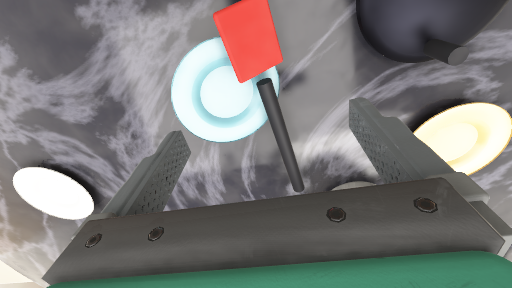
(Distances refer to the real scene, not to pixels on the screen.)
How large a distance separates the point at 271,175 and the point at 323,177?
71 mm

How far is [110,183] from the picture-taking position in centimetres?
33.4

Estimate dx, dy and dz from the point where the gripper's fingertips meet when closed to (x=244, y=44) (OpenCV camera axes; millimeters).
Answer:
(-15, -74, 40)

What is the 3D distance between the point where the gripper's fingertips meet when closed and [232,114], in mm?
100

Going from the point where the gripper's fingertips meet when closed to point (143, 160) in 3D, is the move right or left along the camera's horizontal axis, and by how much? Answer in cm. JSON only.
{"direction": "left", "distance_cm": 6.9}

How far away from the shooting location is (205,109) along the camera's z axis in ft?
0.76

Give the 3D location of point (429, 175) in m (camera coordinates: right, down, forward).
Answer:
(0.059, 0.011, 0.076)

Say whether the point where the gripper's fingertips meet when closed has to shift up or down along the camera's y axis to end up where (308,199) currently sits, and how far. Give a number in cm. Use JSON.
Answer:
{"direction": "down", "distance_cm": 2.6}

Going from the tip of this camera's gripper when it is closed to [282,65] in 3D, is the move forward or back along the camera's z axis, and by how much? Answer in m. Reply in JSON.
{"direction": "forward", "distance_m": 0.075}

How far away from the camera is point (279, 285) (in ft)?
0.15

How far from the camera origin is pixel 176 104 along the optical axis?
0.21m

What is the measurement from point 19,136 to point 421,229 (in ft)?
1.38

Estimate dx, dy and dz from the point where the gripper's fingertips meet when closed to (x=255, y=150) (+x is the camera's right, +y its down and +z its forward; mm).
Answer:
(-5, 19, 136)

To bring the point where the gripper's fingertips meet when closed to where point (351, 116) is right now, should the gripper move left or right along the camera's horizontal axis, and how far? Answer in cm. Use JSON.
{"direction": "right", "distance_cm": 5.4}

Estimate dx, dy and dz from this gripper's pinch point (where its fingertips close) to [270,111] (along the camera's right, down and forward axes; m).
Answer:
(0.010, -0.023, 0.080)

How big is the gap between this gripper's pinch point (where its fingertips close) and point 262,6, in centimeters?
10.9

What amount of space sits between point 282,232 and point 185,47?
8.51 inches

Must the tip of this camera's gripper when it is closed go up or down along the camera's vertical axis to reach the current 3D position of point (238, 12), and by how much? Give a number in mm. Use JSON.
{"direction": "up", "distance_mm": 94}

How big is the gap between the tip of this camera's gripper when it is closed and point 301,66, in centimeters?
10.9

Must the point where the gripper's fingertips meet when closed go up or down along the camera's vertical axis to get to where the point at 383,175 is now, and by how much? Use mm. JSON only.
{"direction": "down", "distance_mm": 25}
